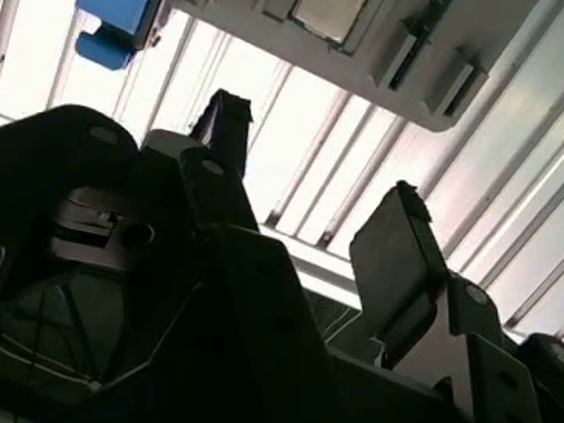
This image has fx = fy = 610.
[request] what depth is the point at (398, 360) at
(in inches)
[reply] Approximately 4.8 in.
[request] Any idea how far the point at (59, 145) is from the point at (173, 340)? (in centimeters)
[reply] Approximately 3.8 cm.
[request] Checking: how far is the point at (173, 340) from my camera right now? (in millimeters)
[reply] Approximately 81 mm.
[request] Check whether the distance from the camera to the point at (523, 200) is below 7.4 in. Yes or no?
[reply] No.
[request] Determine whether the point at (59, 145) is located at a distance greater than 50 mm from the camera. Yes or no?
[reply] Yes.
